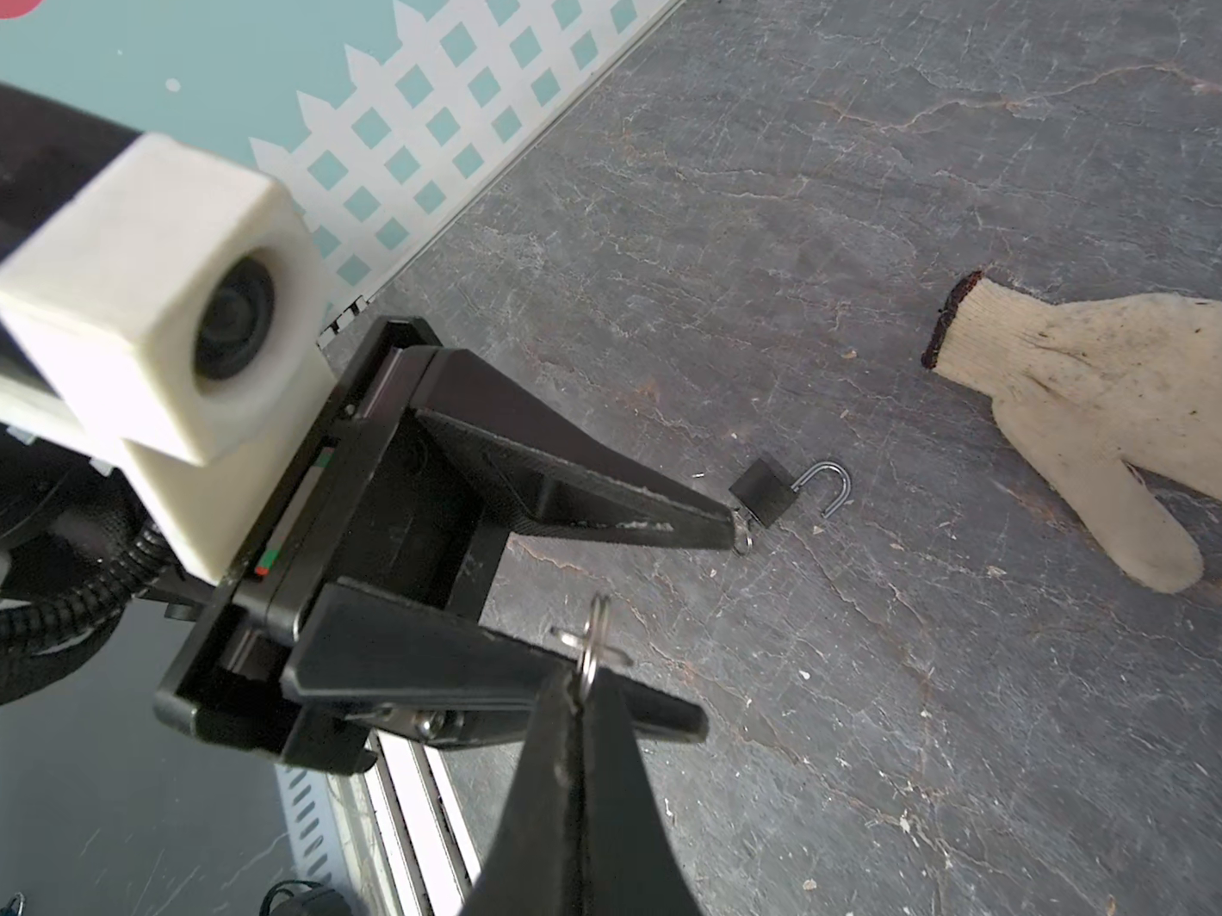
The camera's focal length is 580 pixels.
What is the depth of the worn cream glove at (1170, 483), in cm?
28.9
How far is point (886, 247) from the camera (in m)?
0.40
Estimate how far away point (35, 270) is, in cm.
6.2
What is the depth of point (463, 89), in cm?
62.2
